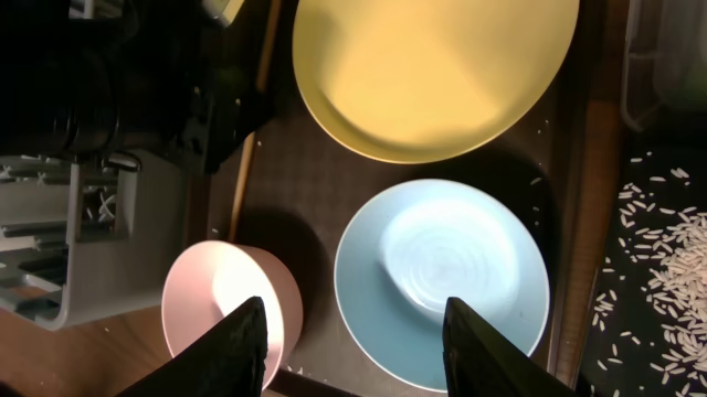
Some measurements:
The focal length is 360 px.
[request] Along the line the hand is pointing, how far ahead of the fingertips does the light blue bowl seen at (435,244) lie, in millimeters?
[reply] Around 136 mm
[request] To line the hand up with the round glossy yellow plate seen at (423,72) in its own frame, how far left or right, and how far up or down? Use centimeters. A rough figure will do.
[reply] Right by 5 cm, then up by 5 cm
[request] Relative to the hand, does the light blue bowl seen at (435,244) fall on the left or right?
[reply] Right
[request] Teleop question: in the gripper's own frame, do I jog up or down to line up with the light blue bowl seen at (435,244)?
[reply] Down
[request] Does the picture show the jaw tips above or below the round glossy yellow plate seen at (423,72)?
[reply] Below
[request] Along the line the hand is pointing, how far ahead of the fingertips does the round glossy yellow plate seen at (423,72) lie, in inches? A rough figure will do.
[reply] Around 7 in
